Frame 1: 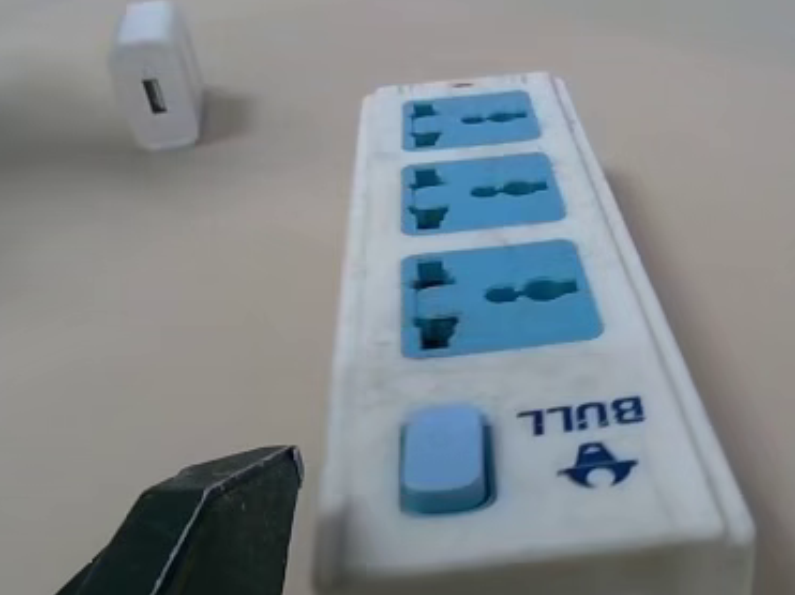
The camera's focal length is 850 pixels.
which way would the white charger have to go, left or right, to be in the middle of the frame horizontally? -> Right.
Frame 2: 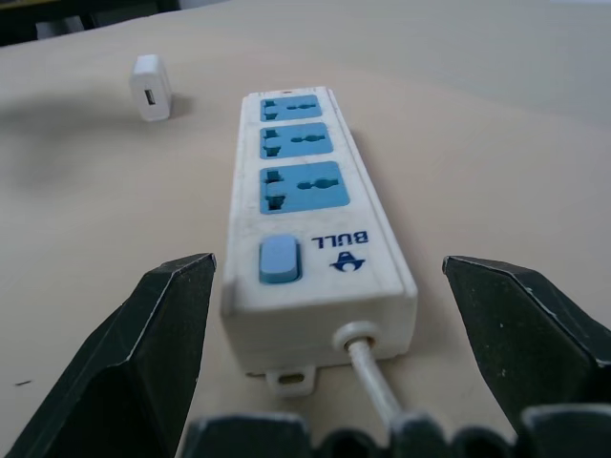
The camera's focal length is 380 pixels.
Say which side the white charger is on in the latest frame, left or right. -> Left.
